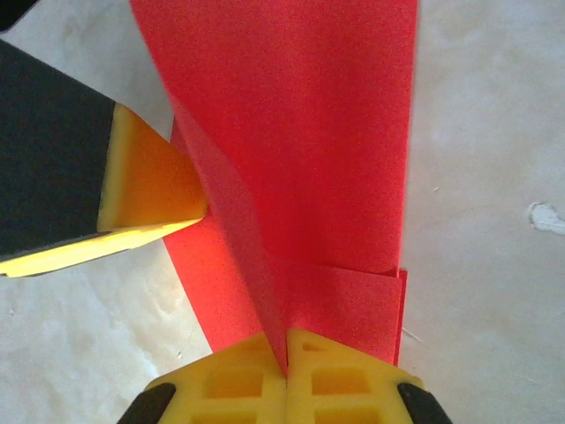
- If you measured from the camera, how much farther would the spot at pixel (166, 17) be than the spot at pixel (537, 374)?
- 7.6cm more distance.
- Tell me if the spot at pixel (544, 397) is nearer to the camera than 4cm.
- No.
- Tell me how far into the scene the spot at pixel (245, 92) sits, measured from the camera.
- The spot at pixel (245, 92) sits about 12.6cm away.
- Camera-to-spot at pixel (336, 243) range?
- It's about 10.1cm away.
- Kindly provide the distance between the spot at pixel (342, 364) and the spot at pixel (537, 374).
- approx 4.4cm
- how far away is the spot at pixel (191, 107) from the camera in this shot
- The spot at pixel (191, 107) sits about 13.6cm away.
